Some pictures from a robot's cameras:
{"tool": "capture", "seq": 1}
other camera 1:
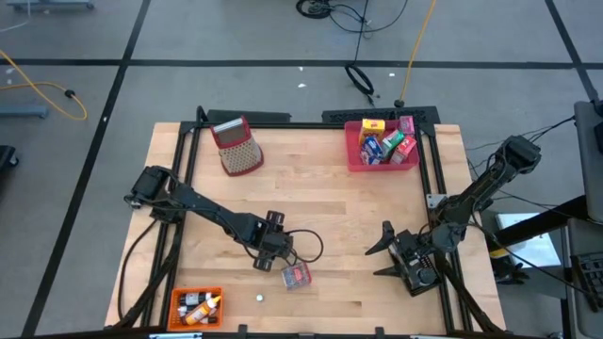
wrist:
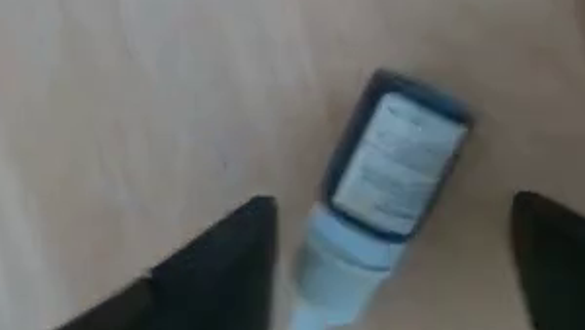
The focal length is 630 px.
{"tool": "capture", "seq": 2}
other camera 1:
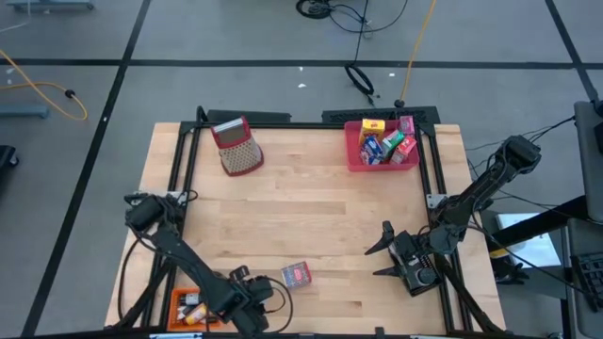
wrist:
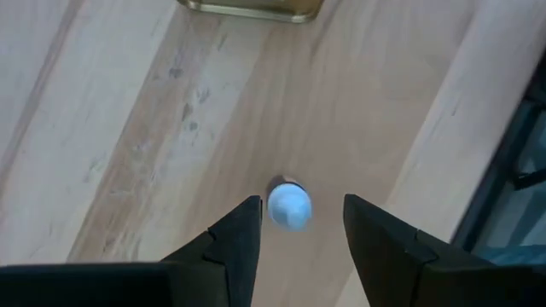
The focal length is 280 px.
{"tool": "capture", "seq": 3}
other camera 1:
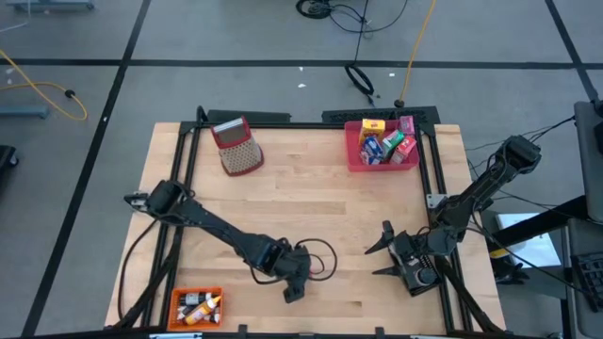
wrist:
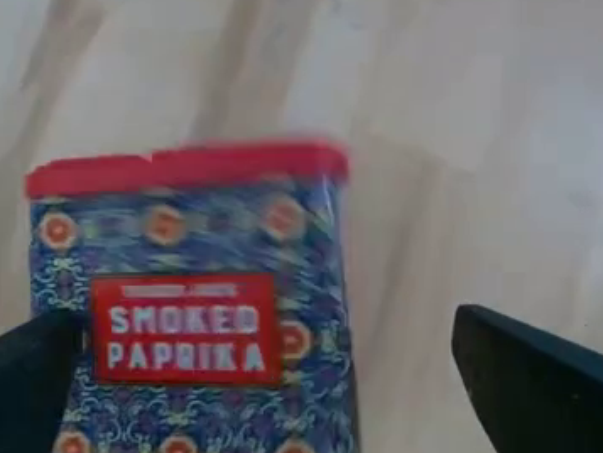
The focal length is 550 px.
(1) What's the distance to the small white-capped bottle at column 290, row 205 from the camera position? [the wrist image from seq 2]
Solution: 11.5 cm
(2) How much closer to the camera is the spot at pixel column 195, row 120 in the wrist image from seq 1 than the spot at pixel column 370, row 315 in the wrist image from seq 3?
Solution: 4.6 cm
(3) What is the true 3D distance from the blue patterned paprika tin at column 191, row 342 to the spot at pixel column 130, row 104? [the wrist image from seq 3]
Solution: 7.2 cm
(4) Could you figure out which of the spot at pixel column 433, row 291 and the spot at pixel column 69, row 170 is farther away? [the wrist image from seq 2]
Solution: The spot at pixel column 69, row 170
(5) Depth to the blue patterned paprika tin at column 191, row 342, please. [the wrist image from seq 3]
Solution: 10.3 cm
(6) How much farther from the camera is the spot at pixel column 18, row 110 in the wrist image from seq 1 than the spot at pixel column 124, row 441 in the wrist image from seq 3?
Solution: 3.2 cm
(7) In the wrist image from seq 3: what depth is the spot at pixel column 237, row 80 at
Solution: 15.3 cm
